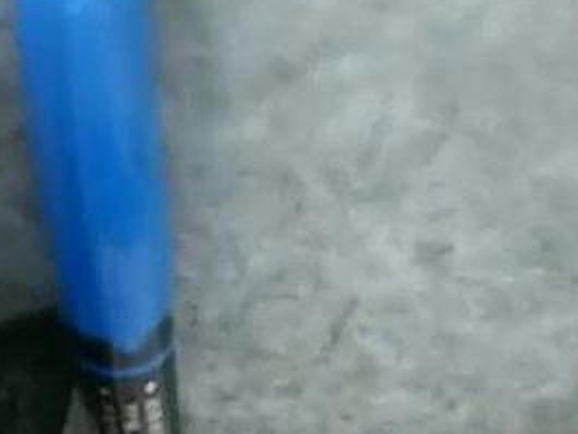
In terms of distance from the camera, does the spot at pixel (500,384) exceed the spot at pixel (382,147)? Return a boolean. True
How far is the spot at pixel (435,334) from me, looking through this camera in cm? 11.6
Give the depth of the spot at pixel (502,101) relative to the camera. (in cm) 9.8
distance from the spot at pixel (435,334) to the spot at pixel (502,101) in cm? 3.0
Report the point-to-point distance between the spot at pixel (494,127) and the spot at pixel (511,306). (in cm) 2.4
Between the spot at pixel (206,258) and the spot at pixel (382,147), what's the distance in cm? 2.2
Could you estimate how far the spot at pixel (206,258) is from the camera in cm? 10.6
